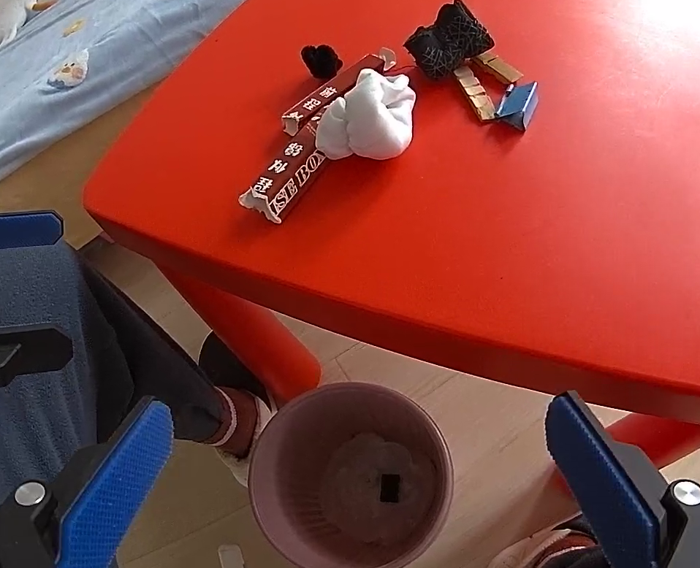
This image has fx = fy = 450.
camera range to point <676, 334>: 16.2 cm
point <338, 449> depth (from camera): 60.0 cm
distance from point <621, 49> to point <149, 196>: 35.9 cm
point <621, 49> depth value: 25.8 cm
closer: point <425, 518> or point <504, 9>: point <504, 9>
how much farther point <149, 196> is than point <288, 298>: 4.6 cm
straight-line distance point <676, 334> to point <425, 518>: 41.8 cm
